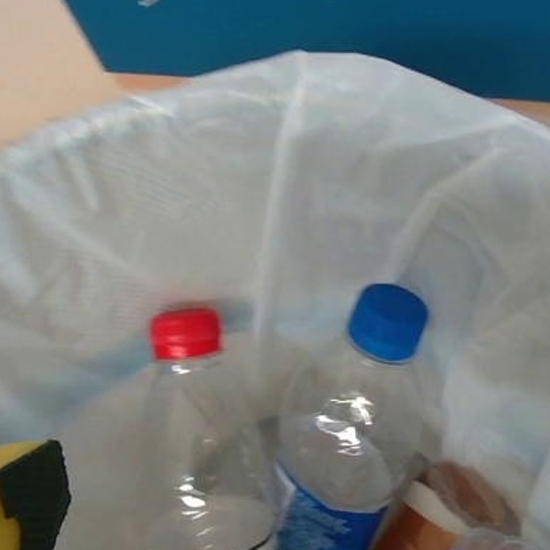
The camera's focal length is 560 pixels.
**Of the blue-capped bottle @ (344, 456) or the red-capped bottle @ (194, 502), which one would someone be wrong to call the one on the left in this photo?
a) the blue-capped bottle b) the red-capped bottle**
a) the blue-capped bottle

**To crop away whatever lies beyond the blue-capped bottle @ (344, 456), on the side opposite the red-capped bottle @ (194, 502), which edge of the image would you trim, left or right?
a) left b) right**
b) right

